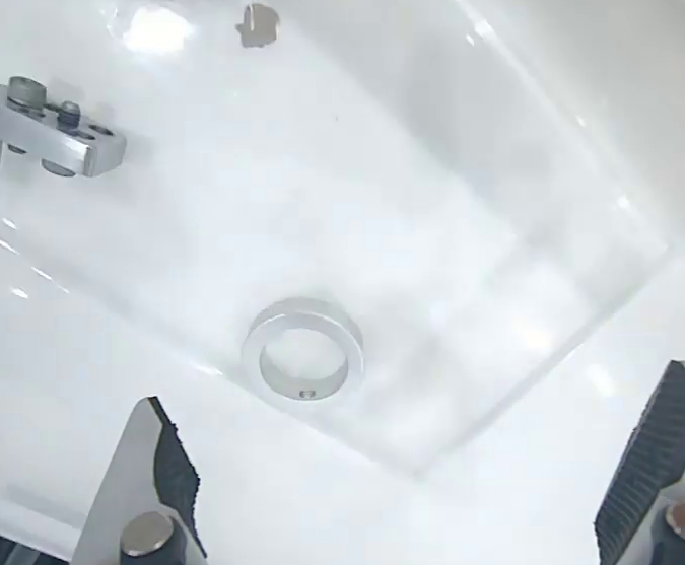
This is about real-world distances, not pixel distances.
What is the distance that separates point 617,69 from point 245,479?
0.252 metres

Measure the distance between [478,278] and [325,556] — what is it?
0.641 feet

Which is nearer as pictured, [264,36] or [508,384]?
[264,36]

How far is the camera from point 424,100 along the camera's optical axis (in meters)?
0.180

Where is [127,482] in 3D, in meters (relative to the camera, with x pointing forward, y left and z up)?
(0.095, 0.040, -0.038)

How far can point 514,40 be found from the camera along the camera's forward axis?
0.551ft

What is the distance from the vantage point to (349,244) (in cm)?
20.5

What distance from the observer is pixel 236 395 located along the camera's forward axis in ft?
0.778

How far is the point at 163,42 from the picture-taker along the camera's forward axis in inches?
7.10

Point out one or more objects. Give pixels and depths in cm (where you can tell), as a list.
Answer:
- ring (302, 350)
- bracket (40, 136): 17.9 cm

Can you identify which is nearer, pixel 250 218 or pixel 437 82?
pixel 437 82

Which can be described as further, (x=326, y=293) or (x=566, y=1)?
(x=326, y=293)

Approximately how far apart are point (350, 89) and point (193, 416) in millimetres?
163

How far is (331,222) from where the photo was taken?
0.202m

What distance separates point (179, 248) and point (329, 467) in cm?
13.1

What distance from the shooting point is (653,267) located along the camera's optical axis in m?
0.196

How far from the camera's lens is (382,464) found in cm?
25.2

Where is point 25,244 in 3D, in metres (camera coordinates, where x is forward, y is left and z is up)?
(0.215, 0.123, 0.013)
